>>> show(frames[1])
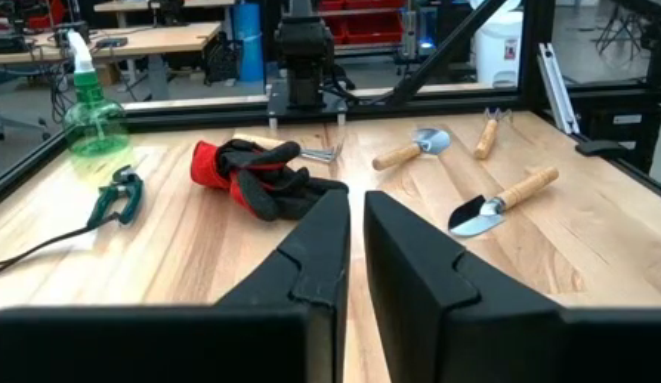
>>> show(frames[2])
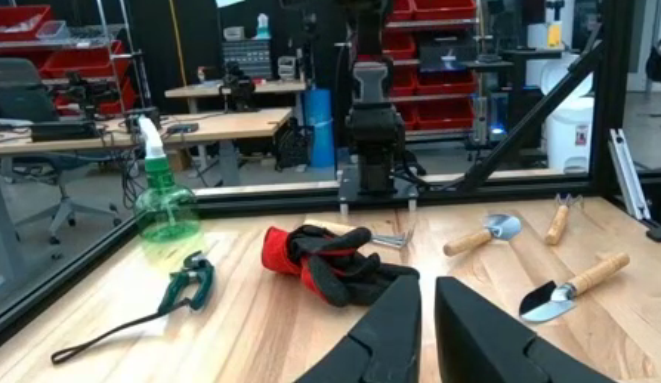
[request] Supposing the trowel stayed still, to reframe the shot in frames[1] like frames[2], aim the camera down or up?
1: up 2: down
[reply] 1: up
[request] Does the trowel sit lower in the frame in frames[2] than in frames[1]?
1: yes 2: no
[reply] 1: yes
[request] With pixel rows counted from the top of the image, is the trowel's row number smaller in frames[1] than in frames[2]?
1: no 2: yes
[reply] 2: yes
